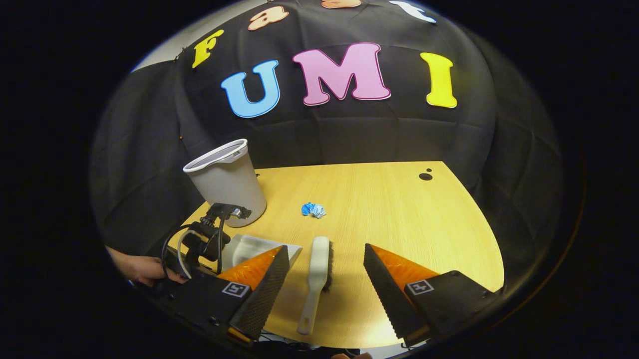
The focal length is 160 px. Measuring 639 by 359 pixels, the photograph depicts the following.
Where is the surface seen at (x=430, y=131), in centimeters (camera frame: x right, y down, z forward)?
(45.1, -24.2, 51.5)

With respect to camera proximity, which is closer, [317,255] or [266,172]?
[317,255]

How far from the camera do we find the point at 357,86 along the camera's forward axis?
471mm

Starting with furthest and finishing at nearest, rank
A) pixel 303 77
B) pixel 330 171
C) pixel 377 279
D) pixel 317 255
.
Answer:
pixel 330 171
pixel 303 77
pixel 317 255
pixel 377 279

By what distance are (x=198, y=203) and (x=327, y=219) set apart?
90.1cm

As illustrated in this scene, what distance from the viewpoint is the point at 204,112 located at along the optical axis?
24.66 inches

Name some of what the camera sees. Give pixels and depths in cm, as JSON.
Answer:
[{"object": "broom", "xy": [315, 279], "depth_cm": 22.8}]

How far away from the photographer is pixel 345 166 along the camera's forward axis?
0.693 metres

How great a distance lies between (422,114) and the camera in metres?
0.482

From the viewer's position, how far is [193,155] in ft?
2.339

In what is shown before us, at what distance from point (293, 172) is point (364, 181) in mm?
323

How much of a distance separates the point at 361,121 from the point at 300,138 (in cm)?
26.9

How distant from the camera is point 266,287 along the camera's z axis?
0.079 meters

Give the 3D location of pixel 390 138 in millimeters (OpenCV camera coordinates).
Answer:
(282, -205, 583)

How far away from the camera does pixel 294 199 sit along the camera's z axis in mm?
535

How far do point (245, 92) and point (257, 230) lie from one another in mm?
650

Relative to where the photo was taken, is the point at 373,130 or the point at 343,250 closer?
the point at 343,250

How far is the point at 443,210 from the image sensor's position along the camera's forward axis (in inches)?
13.80
